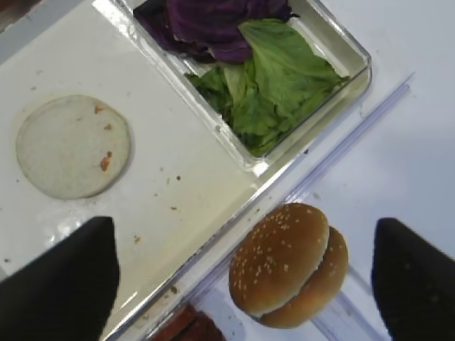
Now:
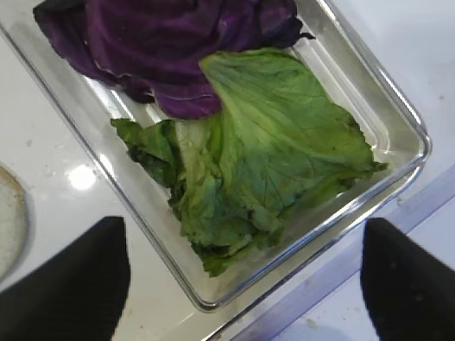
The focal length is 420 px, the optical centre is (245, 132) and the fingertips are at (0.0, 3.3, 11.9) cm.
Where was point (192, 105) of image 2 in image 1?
[234, 54]
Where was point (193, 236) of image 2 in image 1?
[241, 128]
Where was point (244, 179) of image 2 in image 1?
[269, 90]
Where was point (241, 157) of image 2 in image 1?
[266, 78]
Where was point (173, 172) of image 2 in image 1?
[222, 100]
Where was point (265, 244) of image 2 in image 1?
[285, 128]
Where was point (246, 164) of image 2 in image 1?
[269, 82]
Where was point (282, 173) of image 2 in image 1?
[290, 89]
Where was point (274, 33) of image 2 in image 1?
[276, 12]
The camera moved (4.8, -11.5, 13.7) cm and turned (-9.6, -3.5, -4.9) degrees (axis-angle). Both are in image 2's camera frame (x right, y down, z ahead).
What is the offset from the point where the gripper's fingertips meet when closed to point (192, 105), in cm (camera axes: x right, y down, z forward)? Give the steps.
Same point in image 1: (234, 54)
Lens distortion: small
Without the rotation = (234, 54) rotated by (9.6, 3.5, 4.9) degrees = (270, -21)
Disparity in y = -21 - 105 = -126 px
Pixels from centre = -21 - 132 = -153 px
Depth = (focal length * move down - pixels from centre * move ahead) / disparity = (420 * (-11.5) - (-153) * 13.7) / (-126) = (-4830 - (-2096.1)) / (-126) = -2733.9 / (-126) = 21.7 cm
Right of the camera = (x - centre x) * depth / focal length = (192 - 245) * 21.7 / 420 = -2.7 cm
Down from the camera = (y - centre y) * depth / focal length = (105 - 132) * 21.7 / 420 = -1.4 cm
From the fingertips = (right, down, depth) - fingertips = (-2.7, -1.4, 21.7) - (0.0, 3.3, 11.9) = (-2.7, -4.7, 9.8) cm
Between the fingers? no
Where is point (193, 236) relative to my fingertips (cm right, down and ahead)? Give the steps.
Same point in image 1: (241, 128)
Lens distortion: small
Without the rotation = (241, 128) rotated by (9.6, 3.5, 4.9) degrees = (270, 58)
Disparity in y = 58 - 236 = -178 px
Pixels from centre = 58 - 132 = -74 px
Depth = (focal length * move down - pixels from centre * move ahead) / disparity = (420 * (-11.5) - (-74) * 13.7) / (-178) = (-4830 - (-1013.8)) / (-178) = -3816.2 / (-178) = 21.4 cm
Right of the camera = (x - centre x) * depth / focal length = (193 - 245) * 21.4 / 420 = -2.6 cm
Down from the camera = (y - centre y) * depth / focal length = (236 - 132) * 21.4 / 420 = 5.3 cm
From the fingertips = (right, down, depth) - fingertips = (-2.6, 5.3, 21.4) - (0.0, 3.3, 11.9) = (-2.6, 2.0, 9.5) cm
Between the fingers? no
